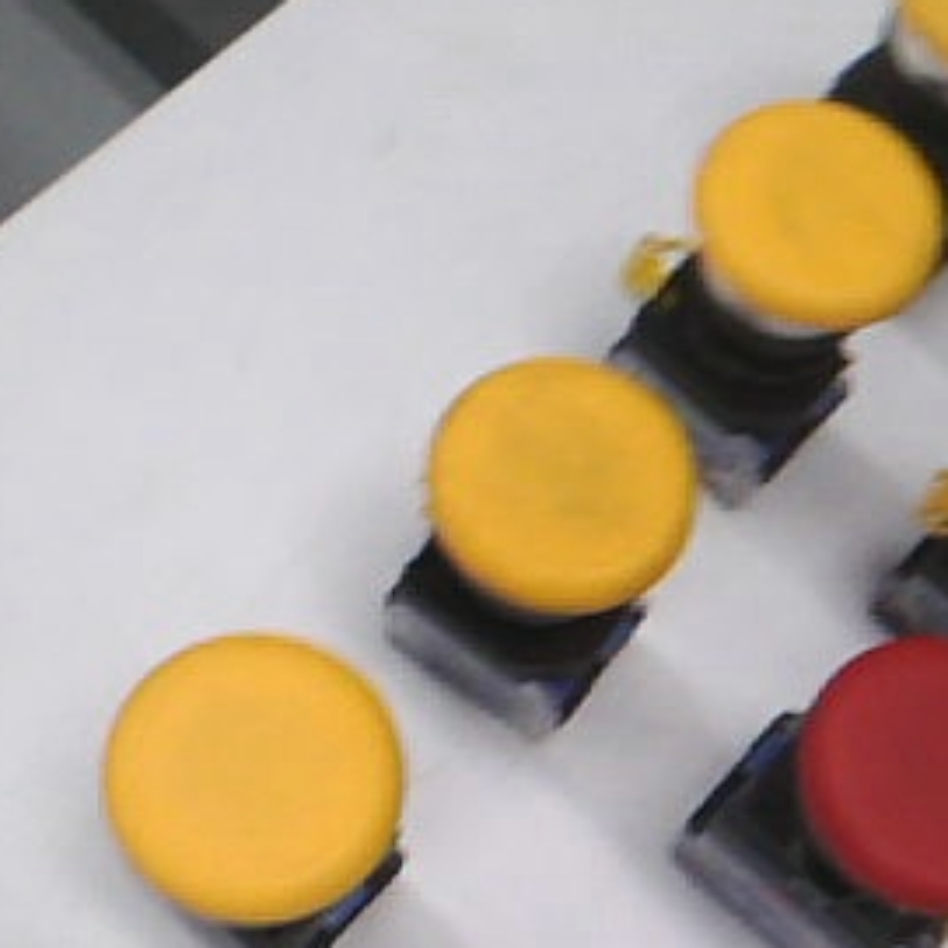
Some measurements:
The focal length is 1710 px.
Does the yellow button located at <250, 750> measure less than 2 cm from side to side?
no

